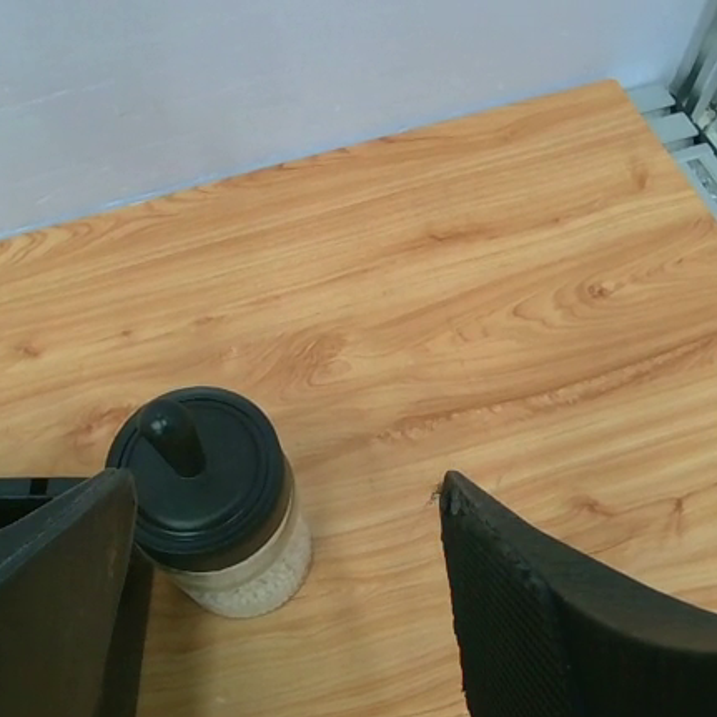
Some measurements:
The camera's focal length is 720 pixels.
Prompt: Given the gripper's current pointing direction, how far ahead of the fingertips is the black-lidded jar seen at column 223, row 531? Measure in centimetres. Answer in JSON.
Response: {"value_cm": 3.7}

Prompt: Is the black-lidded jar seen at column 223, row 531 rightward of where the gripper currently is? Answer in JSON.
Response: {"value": false}

